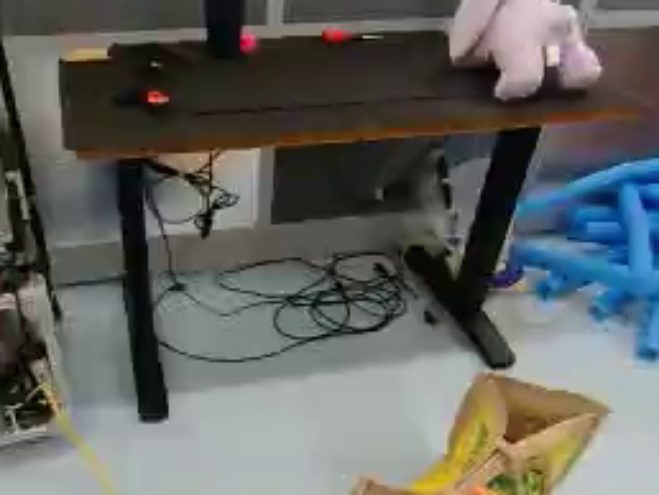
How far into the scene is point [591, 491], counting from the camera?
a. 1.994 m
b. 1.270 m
b

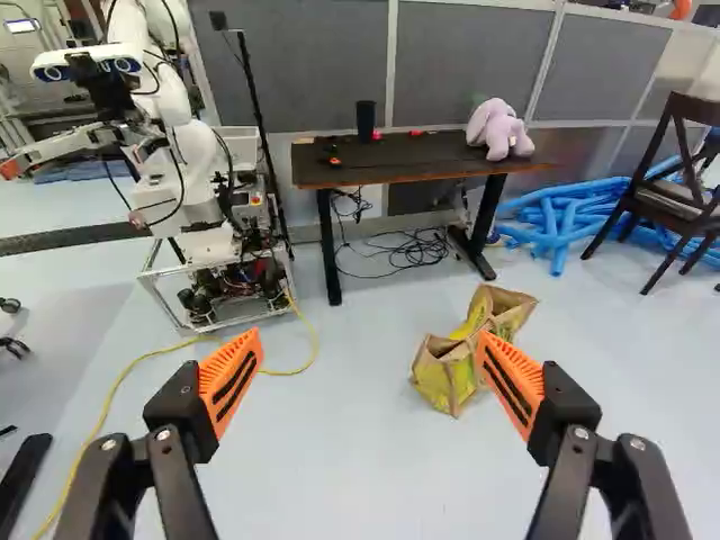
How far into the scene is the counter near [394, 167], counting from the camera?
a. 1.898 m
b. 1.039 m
b

